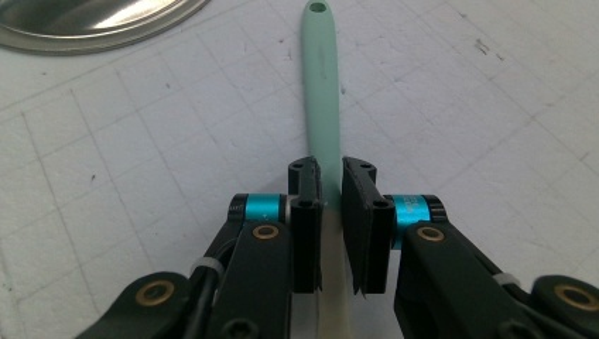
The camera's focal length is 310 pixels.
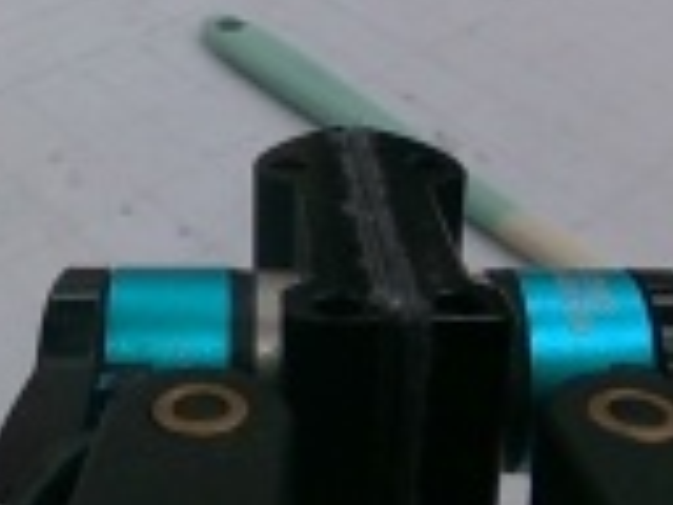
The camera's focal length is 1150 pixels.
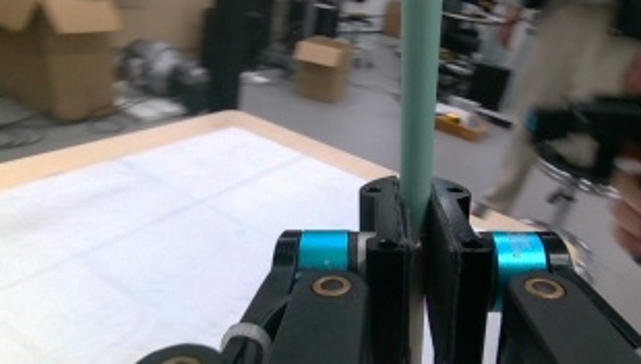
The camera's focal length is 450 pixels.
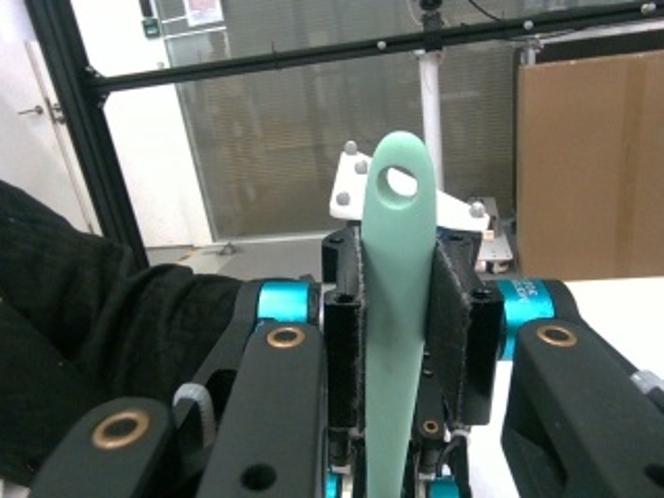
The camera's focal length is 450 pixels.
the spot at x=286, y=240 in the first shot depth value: 6 centimetres
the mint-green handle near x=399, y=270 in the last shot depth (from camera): 10 centimetres
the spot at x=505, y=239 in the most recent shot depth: 217 centimetres
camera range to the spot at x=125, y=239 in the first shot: 11 centimetres
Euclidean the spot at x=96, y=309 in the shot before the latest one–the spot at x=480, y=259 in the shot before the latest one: 32 centimetres
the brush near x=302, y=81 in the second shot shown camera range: 29 centimetres
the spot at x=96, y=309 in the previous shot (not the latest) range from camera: 33 centimetres
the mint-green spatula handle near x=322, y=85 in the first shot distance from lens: 13 centimetres
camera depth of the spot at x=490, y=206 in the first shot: 12 centimetres
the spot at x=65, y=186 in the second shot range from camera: 26 centimetres
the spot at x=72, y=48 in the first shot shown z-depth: 14 centimetres
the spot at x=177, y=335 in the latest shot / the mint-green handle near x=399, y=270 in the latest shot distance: 30 centimetres
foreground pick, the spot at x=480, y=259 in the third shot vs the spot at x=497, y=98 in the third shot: The spot at x=480, y=259 in the third shot
